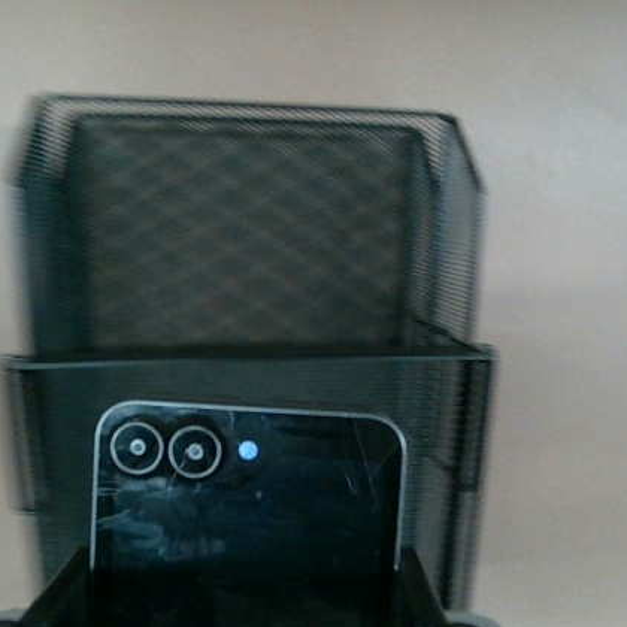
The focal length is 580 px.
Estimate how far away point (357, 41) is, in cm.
39.7
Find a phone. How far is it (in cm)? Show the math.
Location: (247, 523)
Endpoints: (91, 557), (394, 567)
Apparent span = √((394 - 91)² + (567 - 557)²) = 303 px
Actual span ≈ 7.4 cm
Depth = focal length · actual span / apparent span = 580 · 7.4 / 303 = 14.2 cm
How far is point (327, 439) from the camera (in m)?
0.139
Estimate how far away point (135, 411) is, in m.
0.137
